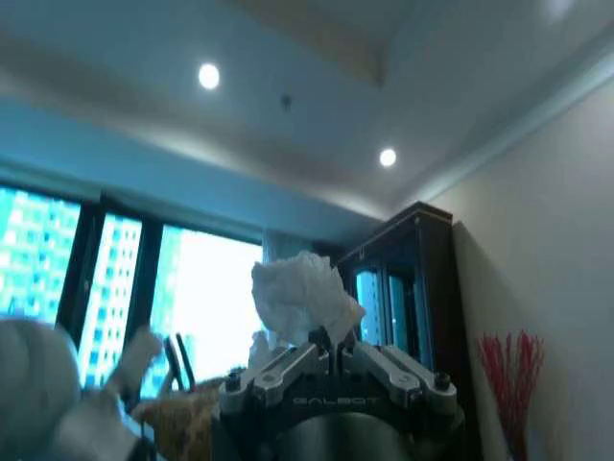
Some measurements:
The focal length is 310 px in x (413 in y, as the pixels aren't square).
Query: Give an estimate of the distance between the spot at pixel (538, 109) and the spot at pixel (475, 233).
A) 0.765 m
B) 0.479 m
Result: A
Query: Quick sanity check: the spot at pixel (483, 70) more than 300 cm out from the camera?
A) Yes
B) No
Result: B
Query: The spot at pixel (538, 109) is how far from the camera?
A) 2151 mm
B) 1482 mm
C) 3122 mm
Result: A
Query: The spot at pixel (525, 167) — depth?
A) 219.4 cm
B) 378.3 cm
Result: A
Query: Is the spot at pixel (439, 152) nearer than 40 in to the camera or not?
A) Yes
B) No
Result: B
